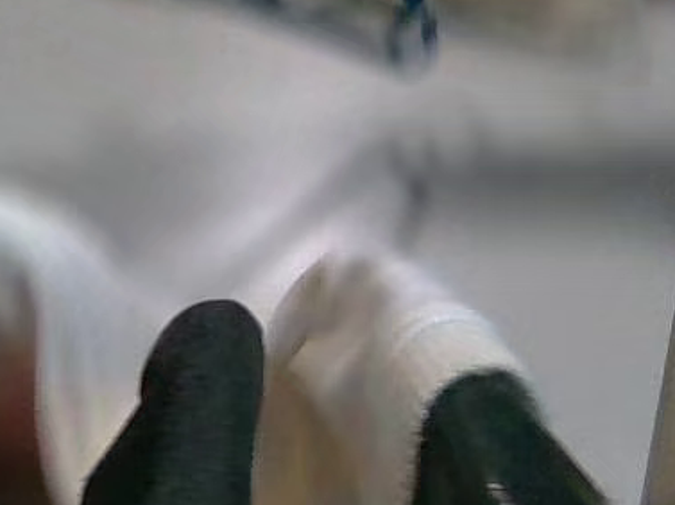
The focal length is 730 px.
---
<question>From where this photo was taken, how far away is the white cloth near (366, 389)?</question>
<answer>0.083 m</answer>
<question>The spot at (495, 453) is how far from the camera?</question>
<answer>0.064 m</answer>
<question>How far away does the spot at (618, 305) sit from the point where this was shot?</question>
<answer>0.254 m</answer>
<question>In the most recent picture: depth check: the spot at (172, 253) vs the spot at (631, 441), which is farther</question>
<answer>the spot at (172, 253)</answer>
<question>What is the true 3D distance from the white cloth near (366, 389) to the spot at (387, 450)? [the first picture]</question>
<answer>0.010 m</answer>
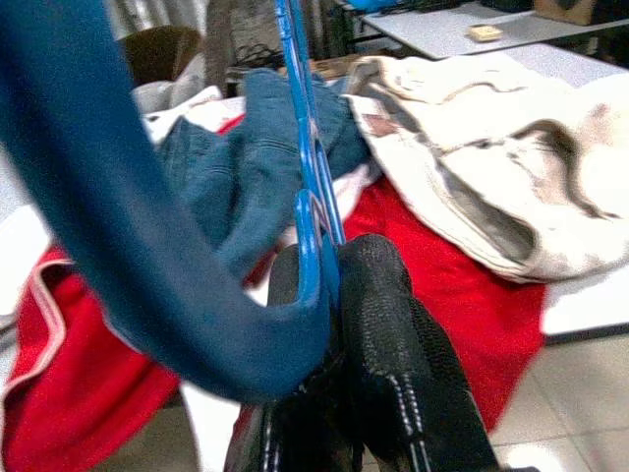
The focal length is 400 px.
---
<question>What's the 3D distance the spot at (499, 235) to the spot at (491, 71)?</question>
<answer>0.223 m</answer>
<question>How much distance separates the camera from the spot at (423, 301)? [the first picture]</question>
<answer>0.087 m</answer>
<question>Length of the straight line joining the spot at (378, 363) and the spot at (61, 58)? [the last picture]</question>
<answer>0.051 m</answer>
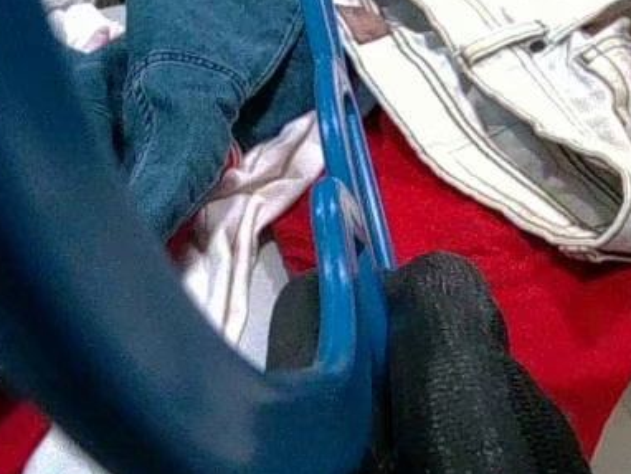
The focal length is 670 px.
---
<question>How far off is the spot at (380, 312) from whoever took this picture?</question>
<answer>0.075 m</answer>
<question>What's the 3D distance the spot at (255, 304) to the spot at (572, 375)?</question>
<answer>0.126 m</answer>
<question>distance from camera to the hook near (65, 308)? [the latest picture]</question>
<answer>0.040 m</answer>
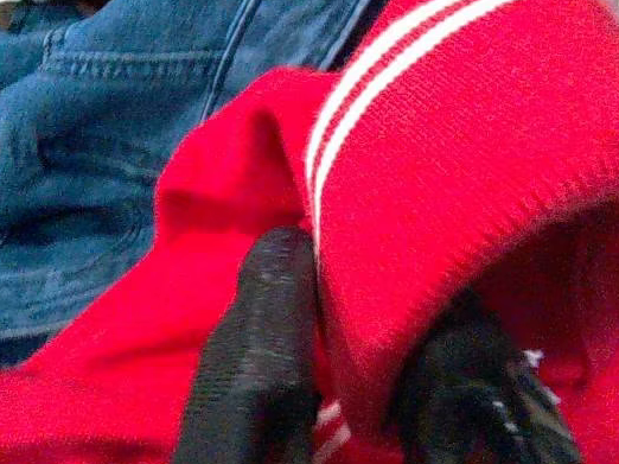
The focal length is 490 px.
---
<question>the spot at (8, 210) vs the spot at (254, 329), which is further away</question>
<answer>the spot at (8, 210)</answer>
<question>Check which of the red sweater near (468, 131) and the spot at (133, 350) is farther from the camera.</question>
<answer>the spot at (133, 350)</answer>
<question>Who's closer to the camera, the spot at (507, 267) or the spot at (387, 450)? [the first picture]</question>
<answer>the spot at (387, 450)</answer>
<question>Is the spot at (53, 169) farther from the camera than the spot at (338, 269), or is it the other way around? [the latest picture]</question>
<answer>the spot at (53, 169)</answer>
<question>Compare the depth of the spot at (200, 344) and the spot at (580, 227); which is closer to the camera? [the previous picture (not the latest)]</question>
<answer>the spot at (200, 344)</answer>
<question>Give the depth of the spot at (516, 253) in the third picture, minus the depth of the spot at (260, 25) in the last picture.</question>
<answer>0.119 m</answer>
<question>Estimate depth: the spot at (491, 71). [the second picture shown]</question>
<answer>0.423 m</answer>
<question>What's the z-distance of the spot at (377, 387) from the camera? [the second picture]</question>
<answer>0.056 m</answer>
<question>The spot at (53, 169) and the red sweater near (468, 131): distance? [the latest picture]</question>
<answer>0.197 m</answer>
